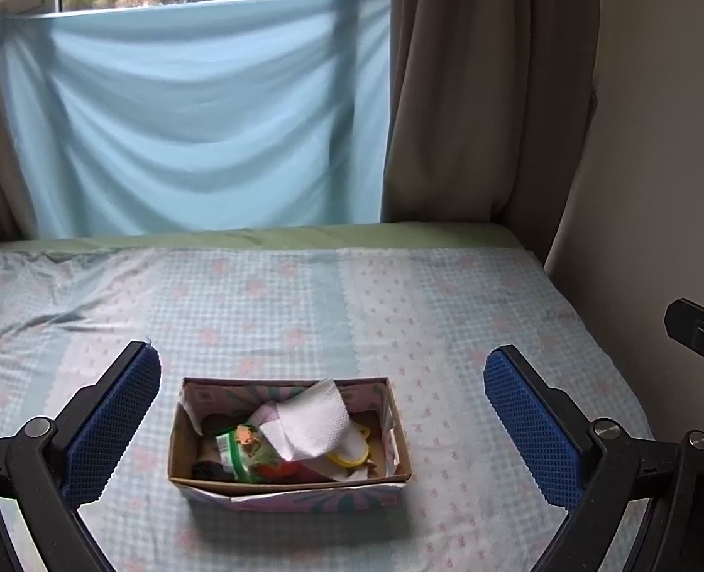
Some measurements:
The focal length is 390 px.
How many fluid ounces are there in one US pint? 16 fluid ounces
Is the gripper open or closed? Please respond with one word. Open
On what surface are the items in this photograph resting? They are resting on a bed covered with a pale, patterned sheet.
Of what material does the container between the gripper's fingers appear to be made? It appears to be made of cardboard.
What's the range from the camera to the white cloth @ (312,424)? ~525 millimeters
